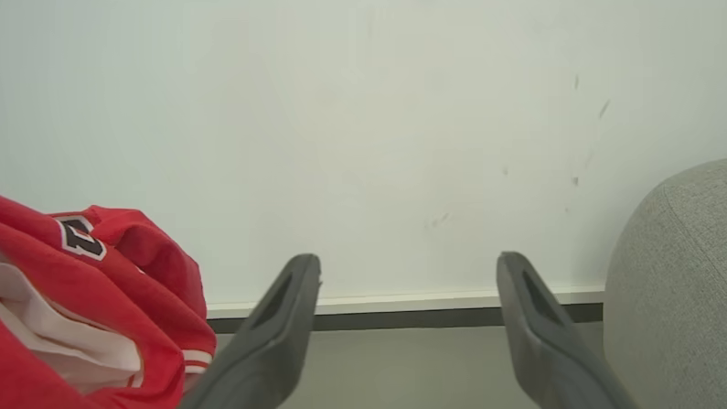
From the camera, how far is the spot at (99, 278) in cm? 22.6 centimeters.
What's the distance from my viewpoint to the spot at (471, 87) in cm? 53.8 centimeters.
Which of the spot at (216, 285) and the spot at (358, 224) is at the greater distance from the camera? The spot at (216, 285).
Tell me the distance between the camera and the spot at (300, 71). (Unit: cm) 58.5 centimeters.
